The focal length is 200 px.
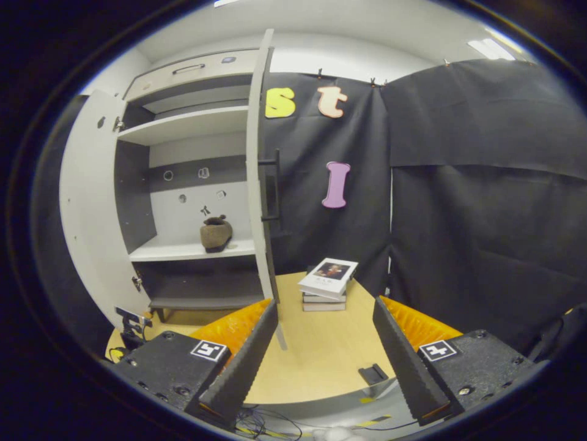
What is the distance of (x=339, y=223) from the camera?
1.15 metres

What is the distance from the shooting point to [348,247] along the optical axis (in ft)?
3.89

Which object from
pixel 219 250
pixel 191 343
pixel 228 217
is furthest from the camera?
pixel 228 217

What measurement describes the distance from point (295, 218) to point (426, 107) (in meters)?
1.04

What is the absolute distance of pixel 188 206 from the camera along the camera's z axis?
0.75m

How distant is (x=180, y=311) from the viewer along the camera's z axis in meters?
0.63

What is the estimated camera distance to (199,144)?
2.318 ft

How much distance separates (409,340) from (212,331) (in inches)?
4.40

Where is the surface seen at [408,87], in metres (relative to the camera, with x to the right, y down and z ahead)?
(0.645, -0.939, 0.766)

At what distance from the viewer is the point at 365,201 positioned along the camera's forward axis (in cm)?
114.9

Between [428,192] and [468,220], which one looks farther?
[428,192]

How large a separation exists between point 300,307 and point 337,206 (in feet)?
2.25

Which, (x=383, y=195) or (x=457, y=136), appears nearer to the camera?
(x=457, y=136)

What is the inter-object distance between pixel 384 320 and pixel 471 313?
98.2cm

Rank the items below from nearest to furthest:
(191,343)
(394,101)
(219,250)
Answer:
(191,343) → (219,250) → (394,101)

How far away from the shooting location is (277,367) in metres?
0.40

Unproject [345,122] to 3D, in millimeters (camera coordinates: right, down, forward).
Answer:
(304, -701, 1057)

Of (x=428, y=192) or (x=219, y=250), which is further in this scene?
(x=428, y=192)

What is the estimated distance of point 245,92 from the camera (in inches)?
23.84

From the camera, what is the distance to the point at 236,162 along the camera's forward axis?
757 mm

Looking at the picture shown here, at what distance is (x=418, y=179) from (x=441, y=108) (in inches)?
18.82

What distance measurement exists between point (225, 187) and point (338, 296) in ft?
2.22

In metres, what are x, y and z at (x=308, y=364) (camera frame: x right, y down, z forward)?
(0.022, 0.458, 0.408)
